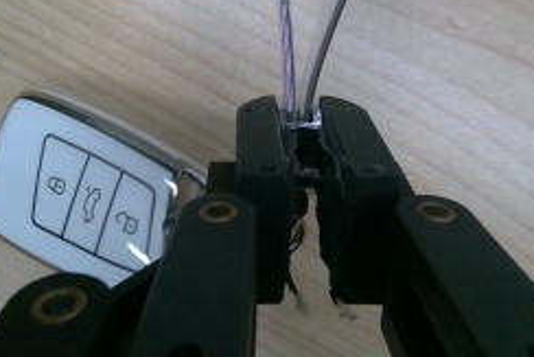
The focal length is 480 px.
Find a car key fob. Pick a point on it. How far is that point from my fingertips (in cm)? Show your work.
Where the fingertips would meet: pixel (297, 139), depth ~ 11.2 cm
Car key fob: pixel (88, 185), depth ~ 11.9 cm
Forward = object depth - fingertip depth = 11.9 - 11.2 = 0.7 cm
Right of the fingertips ~ -5.2 cm
Down from the fingertips ~ 1.2 cm
Total distance = sqrt(forward**2 + right**2 + down**2) = sqrt(0.7**2 + (-5.2)**2 + 1.2**2) = 5.4 cm
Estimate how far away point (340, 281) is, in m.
0.082
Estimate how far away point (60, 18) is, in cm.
14.0
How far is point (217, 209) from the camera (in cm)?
7.4
